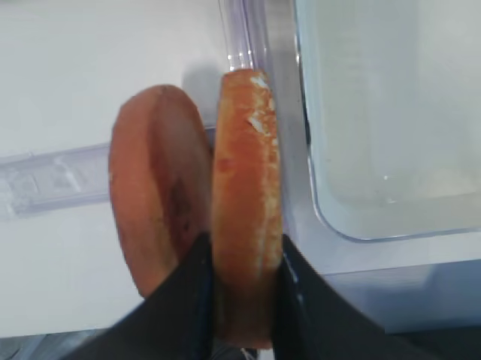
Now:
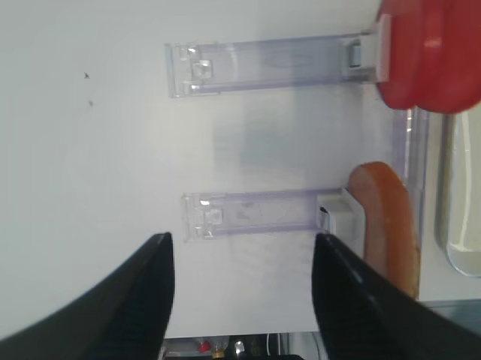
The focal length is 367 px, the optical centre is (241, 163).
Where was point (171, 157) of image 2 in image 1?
out of view
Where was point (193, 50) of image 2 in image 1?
out of view
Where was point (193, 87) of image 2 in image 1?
out of view
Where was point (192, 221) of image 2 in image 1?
[1, 195]
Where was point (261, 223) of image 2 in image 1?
[86, 192]
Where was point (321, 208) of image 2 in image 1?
hidden
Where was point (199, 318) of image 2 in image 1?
[44, 310]
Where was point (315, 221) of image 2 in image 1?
hidden
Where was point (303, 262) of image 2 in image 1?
hidden
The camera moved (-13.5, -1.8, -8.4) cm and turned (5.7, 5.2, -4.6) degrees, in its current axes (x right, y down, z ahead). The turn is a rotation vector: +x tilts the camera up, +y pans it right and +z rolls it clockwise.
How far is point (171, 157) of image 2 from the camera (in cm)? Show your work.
Match in image 1: out of view, so can't triangulate
Depth by eye ≈ 29.1 cm
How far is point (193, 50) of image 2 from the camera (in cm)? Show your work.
Match in image 1: out of view, so can't triangulate
Depth by eye ≈ 27.4 cm
